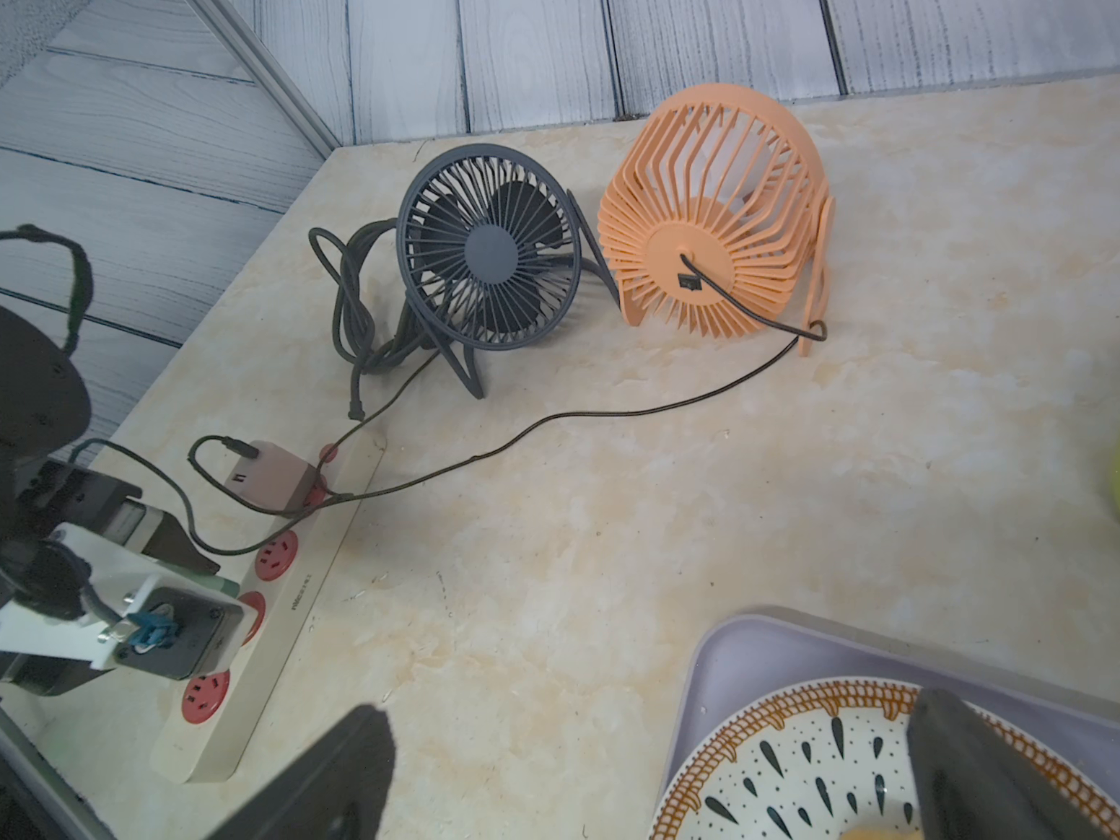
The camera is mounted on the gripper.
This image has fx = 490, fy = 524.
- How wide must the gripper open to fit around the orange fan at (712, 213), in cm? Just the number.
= 14.4
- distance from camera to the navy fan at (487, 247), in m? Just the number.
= 0.350
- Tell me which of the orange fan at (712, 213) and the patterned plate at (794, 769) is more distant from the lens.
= orange fan
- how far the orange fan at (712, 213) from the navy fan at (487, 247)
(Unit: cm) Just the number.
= 16.3
